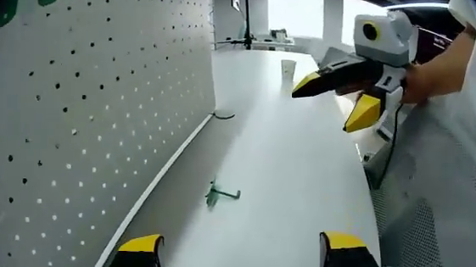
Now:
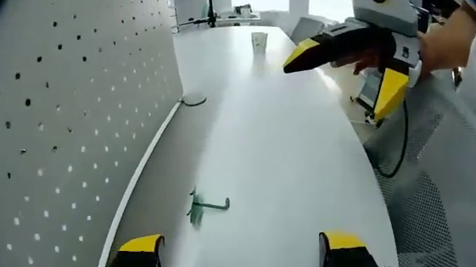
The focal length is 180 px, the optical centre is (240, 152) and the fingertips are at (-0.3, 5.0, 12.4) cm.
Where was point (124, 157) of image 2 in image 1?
[153, 157]
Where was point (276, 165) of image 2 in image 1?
[284, 171]
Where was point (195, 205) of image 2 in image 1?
[213, 191]
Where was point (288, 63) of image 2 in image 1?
[295, 90]
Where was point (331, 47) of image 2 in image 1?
[331, 78]
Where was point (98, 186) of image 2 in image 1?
[127, 175]
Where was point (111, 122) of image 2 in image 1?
[147, 125]
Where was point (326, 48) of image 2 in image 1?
[326, 80]
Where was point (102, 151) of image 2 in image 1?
[135, 148]
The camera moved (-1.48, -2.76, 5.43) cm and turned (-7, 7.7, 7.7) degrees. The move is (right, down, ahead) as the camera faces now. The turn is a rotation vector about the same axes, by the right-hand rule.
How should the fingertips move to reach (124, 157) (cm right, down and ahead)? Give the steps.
In image 1: (153, 157)
Lens distortion: too large to triangulate
Estimated depth ≈ 20.1 cm
Right of the camera ≈ -15.2 cm
Down from the camera ≈ 0.6 cm
Offset = (right, down, depth) − fingertips = (-15.2, 0.6, 20.1) − (-0.3, 5.0, 12.4) = (-14.9, -4.4, 7.7) cm
Between the fingers? no
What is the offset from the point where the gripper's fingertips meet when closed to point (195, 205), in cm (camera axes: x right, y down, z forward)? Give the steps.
In image 1: (213, 191)
Lens distortion: small
Without the rotation = (213, 191) rotated by (7, -7.7, -7.7) degrees = (193, 174)
Disparity in y = 174 − 205 = -31 px
Pixels from centre = 174 − 152 = 22 px
Depth = (focal length × move down − pixels from centre × move ahead) / disparity = (180 × (-2.76) − 22 × 5.43) / (-31) = (-496.8 − 119.46) / (-31) = -616.26 / (-31) = 19.9 cm
Right of the camera ≈ -5.2 cm
Down from the camera ≈ 6.1 cm
Offset = (right, down, depth) − fingertips = (-5.2, 6.1, 19.9) − (-0.3, 5.0, 12.4) = (-4.9, 1.1, 7.5) cm
Between the fingers? no
